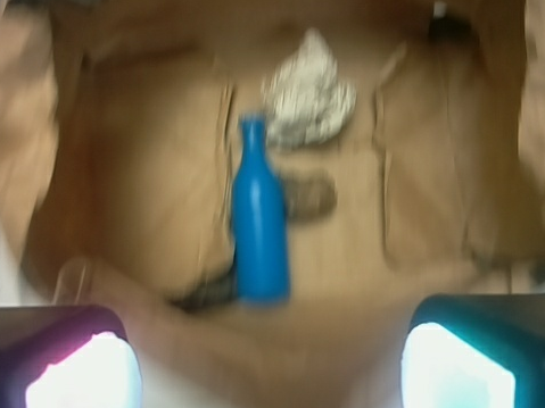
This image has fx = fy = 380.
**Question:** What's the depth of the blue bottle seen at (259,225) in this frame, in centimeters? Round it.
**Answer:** 22 cm

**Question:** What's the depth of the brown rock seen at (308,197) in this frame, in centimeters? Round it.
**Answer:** 22 cm

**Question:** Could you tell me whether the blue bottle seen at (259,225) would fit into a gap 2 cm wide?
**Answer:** No

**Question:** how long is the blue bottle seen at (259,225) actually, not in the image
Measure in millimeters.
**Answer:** 111 mm

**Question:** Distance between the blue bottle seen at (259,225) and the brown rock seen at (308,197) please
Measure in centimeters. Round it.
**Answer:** 3 cm

